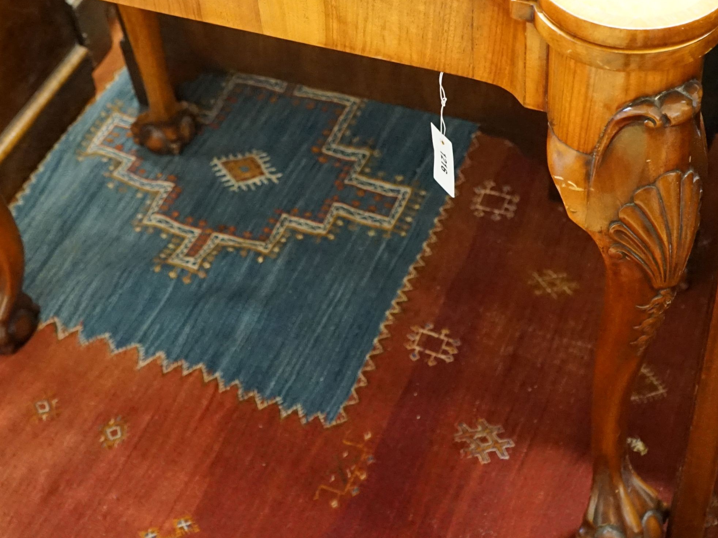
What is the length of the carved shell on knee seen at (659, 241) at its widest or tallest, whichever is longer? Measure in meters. 0.15 meters
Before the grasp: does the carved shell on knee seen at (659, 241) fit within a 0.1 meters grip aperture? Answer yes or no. Yes
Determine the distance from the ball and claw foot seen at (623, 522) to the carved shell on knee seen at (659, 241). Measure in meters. 0.40 meters
